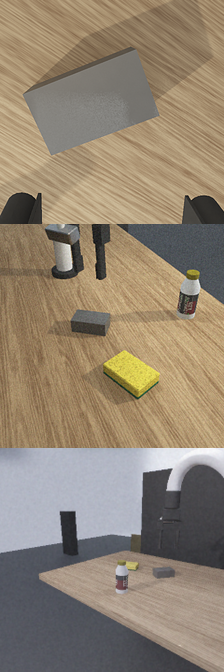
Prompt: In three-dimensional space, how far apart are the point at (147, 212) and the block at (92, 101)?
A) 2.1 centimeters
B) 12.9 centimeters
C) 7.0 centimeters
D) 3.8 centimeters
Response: B)

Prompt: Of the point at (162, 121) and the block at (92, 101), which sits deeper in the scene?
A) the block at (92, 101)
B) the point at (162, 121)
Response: B)

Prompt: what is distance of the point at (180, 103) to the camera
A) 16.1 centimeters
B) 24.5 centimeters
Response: B)

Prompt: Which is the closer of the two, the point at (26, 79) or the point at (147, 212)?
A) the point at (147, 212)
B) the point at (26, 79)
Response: B)

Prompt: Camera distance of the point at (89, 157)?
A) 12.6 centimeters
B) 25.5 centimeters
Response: B)

